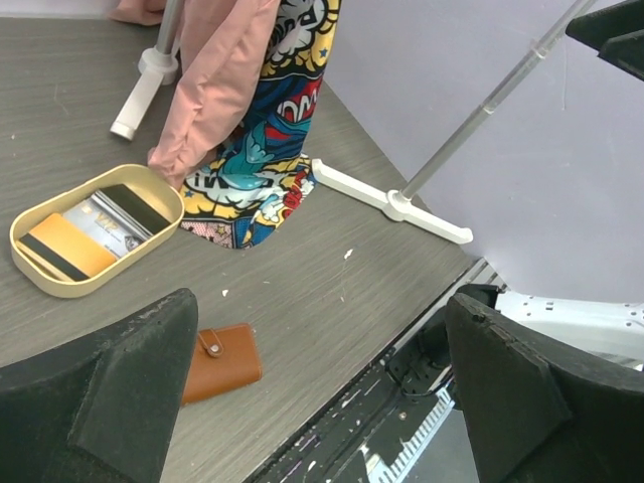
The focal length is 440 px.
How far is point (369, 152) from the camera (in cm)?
91.2
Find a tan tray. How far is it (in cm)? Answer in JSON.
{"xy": [133, 175], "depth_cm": 55.7}
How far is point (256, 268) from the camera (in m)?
0.609
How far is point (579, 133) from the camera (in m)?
0.728
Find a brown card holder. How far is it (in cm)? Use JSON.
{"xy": [224, 371], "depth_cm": 47.3}
